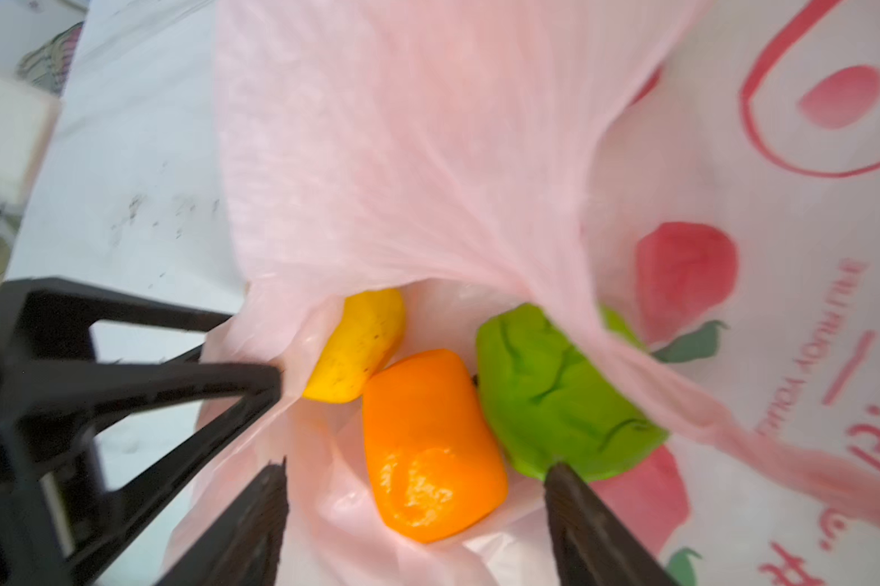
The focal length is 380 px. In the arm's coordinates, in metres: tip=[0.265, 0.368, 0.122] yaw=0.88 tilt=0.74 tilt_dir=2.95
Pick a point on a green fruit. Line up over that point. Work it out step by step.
Green fruit: at (558, 415)
Going straight down, the gripper lands at: (472, 441)
Error right in the image ≈ 0.032 m
Error up in the image ≈ 0.012 m
Image right, in the arm's axes = (cos(yaw), sin(yaw)) = (cos(0.88), sin(0.88)) = (0.637, 0.771)
Image up, in the arm's axes = (-sin(yaw), cos(yaw)) = (-0.771, 0.637)
Move = error right · image right + error up · image up = 0.032 · (0.637, 0.771) + 0.012 · (-0.771, 0.637) = (0.011, 0.032) m
New position = tip + move = (0.265, 0.368) + (0.011, 0.032) = (0.276, 0.400) m
Length of the move = √(0.011² + 0.032²) = 0.034 m
Lined up before the move (within 0.02 m)? 0.034 ≥ 0.02, so no
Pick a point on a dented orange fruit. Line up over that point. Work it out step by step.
Dented orange fruit: at (439, 480)
Going straight down, the gripper lands at: (472, 441)
Error right in the image ≈ -0.011 m
Error up in the image ≈ -0.013 m
Image right, in the arm's axes = (cos(yaw), sin(yaw)) = (cos(0.88), sin(0.88)) = (0.637, 0.771)
Image up, in the arm's axes = (-sin(yaw), cos(yaw)) = (-0.771, 0.637)
Move = error right · image right + error up · image up = -0.011 · (0.637, 0.771) + (-0.013) · (-0.771, 0.637) = (0.003, -0.017) m
New position = tip + move = (0.265, 0.368) + (0.003, -0.017) = (0.268, 0.351) m
Length of the move = √(0.003² + (-0.017)²) = 0.017 m
Lined up before the move (within 0.02 m)? 0.017 < 0.02, so yes
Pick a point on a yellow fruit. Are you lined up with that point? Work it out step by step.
Yellow fruit: at (364, 340)
Going straight down, the gripper lands at: (472, 441)
Error right in the image ≈ -0.050 m
Error up in the image ≈ 0.035 m
Image right, in the arm's axes = (cos(yaw), sin(yaw)) = (cos(0.88), sin(0.88)) = (0.637, 0.771)
Image up, in the arm's axes = (-sin(yaw), cos(yaw)) = (-0.771, 0.637)
Move = error right · image right + error up · image up = -0.050 · (0.637, 0.771) + 0.035 · (-0.771, 0.637) = (-0.059, -0.016) m
New position = tip + move = (0.265, 0.368) + (-0.059, -0.016) = (0.206, 0.352) m
Length of the move = √((-0.059)² + (-0.016)²) = 0.061 m
Lined up (within 0.02 m)? 0.061 ≥ 0.02, so no
